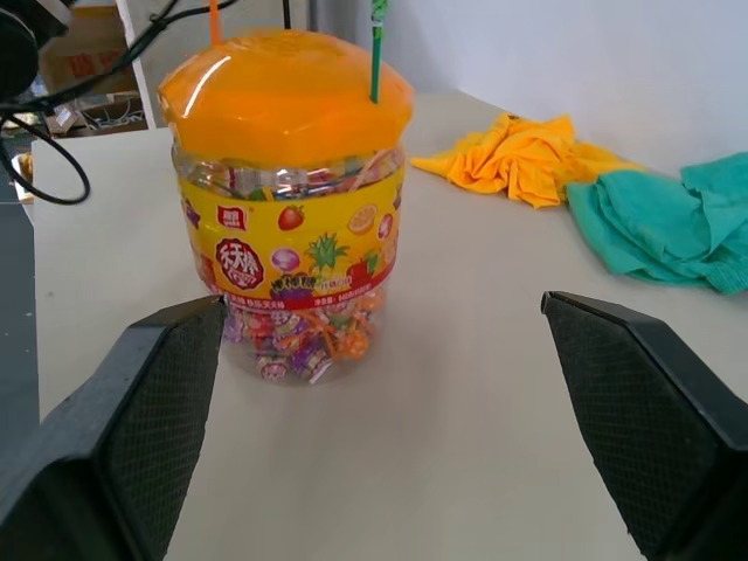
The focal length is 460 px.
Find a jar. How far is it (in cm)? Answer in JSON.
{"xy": [289, 163], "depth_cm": 22.7}
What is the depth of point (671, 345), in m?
0.07
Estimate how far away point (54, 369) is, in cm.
32.4
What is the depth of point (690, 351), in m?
0.07
